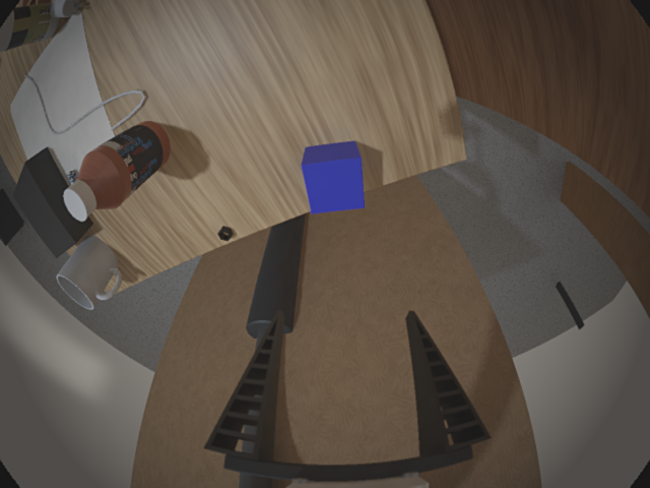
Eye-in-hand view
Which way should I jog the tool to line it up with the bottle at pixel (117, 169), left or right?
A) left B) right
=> A)
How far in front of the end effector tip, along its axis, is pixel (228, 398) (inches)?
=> 0.9 inches.
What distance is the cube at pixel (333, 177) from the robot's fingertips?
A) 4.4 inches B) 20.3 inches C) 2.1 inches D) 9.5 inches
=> A)
